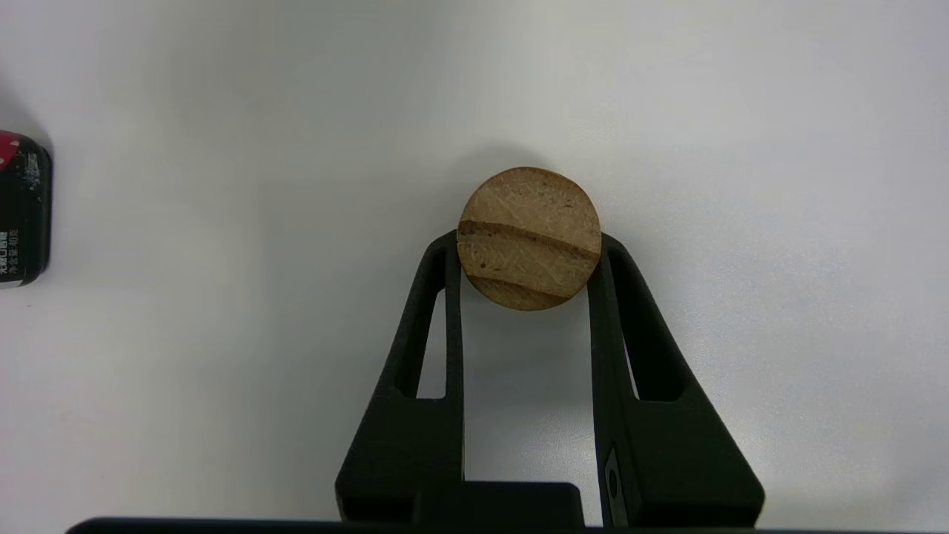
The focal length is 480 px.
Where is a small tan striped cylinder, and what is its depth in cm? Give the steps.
Pixel: (528, 225)
Endpoints: (457, 238), (600, 238)
Span in the image = 600 - 457 = 143 px
True span ≈ 3.1 cm
Depth = focal length × true span / span in the image = 480 × 3.1 / 143 = 10.4 cm
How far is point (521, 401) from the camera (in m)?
0.134
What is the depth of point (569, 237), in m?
0.103
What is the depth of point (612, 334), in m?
0.087
